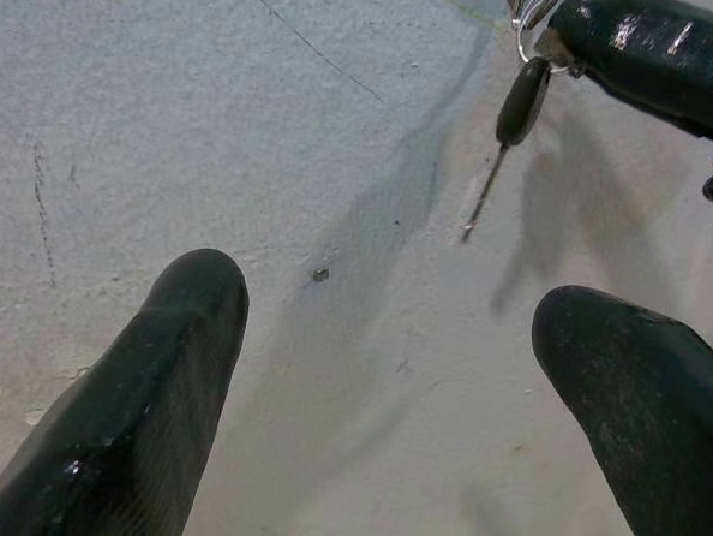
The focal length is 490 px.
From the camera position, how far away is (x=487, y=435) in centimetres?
32.9

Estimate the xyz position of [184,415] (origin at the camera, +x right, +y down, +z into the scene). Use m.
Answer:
(-0.025, 0.021, 0.070)

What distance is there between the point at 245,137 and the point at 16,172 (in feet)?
0.254

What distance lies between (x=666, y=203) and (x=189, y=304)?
0.930 ft

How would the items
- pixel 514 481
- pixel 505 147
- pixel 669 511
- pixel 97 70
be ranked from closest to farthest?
1. pixel 669 511
2. pixel 97 70
3. pixel 505 147
4. pixel 514 481

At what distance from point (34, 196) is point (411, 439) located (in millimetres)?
240

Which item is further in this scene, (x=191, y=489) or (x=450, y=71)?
(x=450, y=71)

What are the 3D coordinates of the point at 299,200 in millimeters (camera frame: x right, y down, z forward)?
(-24, -28, 206)

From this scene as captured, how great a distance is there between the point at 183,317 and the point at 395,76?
0.152m

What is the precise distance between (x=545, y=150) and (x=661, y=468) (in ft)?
0.619

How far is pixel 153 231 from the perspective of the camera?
0.627 ft

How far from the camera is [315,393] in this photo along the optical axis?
261 mm

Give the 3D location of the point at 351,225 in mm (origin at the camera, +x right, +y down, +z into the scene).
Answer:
(-3, -19, 220)

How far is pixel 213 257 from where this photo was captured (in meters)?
0.099

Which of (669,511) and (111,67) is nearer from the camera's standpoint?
(669,511)

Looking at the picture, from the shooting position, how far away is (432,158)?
0.216 m

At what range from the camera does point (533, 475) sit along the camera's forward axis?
0.372 metres

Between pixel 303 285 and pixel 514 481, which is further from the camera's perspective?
pixel 514 481

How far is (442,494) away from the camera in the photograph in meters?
0.348

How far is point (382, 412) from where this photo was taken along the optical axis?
286mm

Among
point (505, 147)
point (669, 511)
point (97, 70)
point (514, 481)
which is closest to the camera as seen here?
point (669, 511)

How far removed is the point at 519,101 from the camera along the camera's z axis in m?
0.193

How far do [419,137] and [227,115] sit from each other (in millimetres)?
80
